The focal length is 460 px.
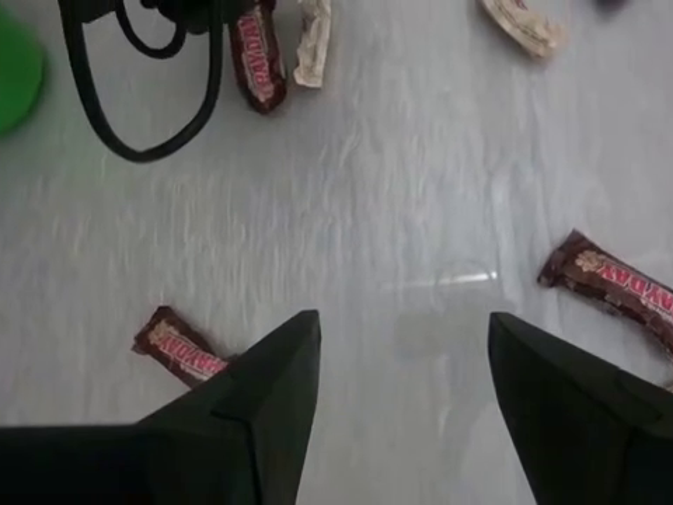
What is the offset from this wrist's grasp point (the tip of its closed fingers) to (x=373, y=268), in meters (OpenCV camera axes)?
(0.011, -0.007, 0.221)

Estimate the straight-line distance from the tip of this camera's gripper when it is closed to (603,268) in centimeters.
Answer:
21.7

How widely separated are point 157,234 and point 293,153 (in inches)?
5.14

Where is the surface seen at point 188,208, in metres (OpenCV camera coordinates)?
(-0.119, -0.036, 0.376)

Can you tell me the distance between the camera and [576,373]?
0.07 metres

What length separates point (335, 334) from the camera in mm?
331

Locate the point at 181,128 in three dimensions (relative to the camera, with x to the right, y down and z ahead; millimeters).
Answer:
(-128, -103, 386)

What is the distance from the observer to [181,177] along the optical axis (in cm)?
38.1

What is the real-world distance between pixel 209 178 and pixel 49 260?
6.35 inches

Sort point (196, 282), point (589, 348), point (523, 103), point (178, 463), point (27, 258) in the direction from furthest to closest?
1. point (27, 258)
2. point (196, 282)
3. point (523, 103)
4. point (589, 348)
5. point (178, 463)

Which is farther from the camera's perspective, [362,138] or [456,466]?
[362,138]

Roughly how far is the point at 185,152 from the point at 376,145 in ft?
0.53

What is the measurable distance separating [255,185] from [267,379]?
30.4cm

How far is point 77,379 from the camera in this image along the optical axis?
0.38 meters

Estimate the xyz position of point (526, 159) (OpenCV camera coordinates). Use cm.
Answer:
(13.2, -6.5, 31.0)

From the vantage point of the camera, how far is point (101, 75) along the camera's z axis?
0.42 m

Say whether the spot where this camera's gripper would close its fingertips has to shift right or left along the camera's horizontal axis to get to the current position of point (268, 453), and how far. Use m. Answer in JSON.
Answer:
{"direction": "left", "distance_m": 0.027}

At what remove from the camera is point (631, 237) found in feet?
0.94

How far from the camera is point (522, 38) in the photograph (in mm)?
306

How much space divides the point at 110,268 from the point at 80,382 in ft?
0.31

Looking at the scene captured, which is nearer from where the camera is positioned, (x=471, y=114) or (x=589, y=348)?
(x=589, y=348)

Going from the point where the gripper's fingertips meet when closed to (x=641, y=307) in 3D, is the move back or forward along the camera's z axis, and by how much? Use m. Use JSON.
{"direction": "forward", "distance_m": 0.148}

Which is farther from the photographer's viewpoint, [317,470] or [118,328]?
[118,328]

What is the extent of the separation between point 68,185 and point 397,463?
0.36m

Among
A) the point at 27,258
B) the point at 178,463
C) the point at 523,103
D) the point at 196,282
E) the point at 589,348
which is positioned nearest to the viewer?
the point at 178,463

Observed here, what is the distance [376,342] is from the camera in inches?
12.70

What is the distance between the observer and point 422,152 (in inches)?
13.00
